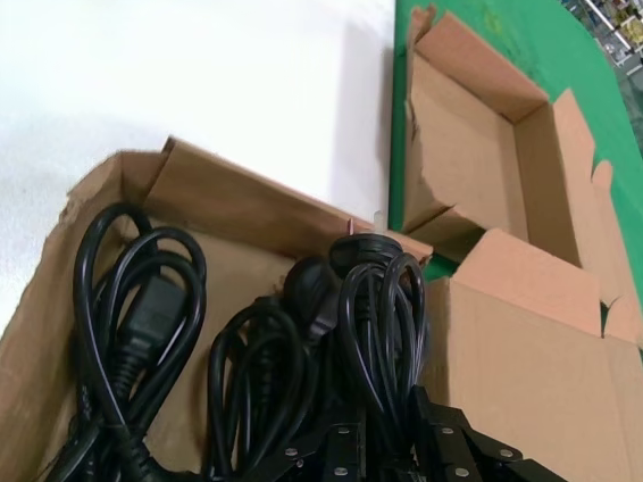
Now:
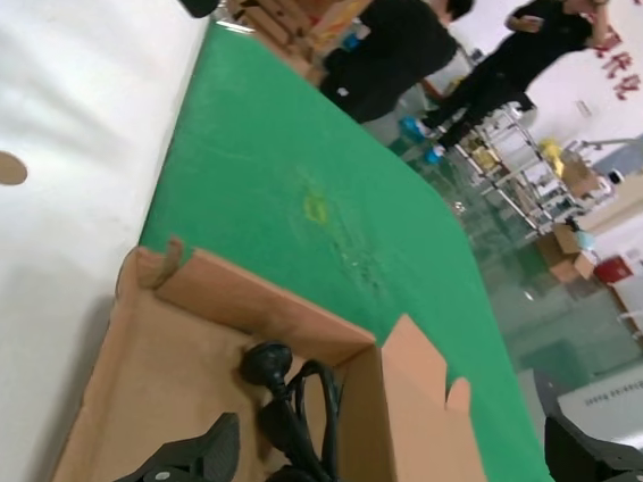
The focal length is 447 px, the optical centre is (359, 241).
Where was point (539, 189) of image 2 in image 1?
out of view
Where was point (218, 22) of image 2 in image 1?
out of view
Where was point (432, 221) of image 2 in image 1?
[583, 54]
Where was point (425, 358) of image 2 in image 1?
[580, 131]
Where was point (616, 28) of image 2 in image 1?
out of view
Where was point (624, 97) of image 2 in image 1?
out of view
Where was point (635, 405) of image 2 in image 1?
out of view
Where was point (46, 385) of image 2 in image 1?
[374, 81]
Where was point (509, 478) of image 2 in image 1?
[639, 241]
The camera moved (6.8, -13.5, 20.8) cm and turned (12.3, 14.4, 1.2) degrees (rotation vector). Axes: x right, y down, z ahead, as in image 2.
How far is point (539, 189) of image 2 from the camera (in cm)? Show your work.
Match in image 1: out of view, so can't triangulate
Depth ≈ 521.1 cm
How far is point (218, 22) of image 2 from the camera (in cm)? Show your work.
Match in image 1: out of view, so can't triangulate
Depth ≈ 59.7 cm
